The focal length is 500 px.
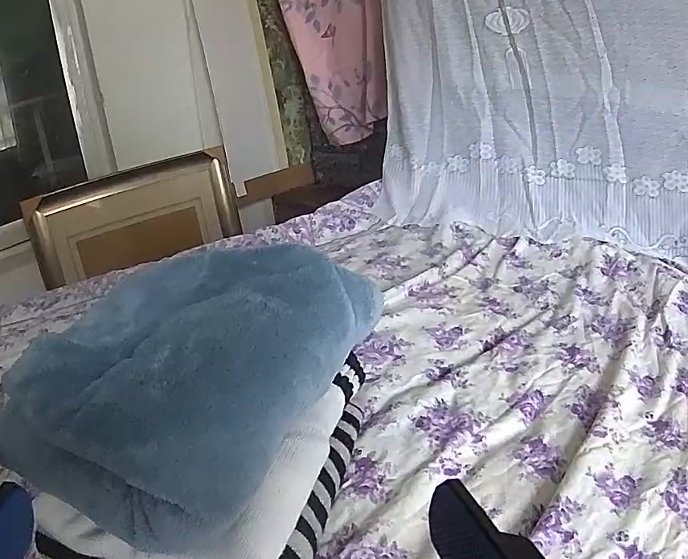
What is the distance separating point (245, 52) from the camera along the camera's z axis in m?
1.507

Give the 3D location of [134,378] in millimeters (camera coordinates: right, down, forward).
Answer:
(-108, 51, 238)

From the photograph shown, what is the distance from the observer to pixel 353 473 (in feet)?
1.298

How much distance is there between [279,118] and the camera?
1646 mm

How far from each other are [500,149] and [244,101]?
0.966 metres

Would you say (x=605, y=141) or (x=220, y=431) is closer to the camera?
(x=220, y=431)

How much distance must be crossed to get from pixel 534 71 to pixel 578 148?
15.3 cm

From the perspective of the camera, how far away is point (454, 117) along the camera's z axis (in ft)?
3.073

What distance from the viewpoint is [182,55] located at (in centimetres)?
141.2

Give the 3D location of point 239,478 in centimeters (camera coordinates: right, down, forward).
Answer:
(-4.8, 9.5, 22.1)

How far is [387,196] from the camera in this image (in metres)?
1.022

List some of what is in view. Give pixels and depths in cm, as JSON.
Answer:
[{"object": "folded fluffy blue garment", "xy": [182, 385], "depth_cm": 23.6}, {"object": "purple-flowered sheet", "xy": [632, 442], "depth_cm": 38.6}]

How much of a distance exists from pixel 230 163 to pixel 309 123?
325 millimetres

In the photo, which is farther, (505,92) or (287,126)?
(287,126)

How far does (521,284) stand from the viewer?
0.714m

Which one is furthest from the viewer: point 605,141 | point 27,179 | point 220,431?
point 27,179

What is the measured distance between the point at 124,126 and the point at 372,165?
776 mm

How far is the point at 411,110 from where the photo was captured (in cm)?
99.2
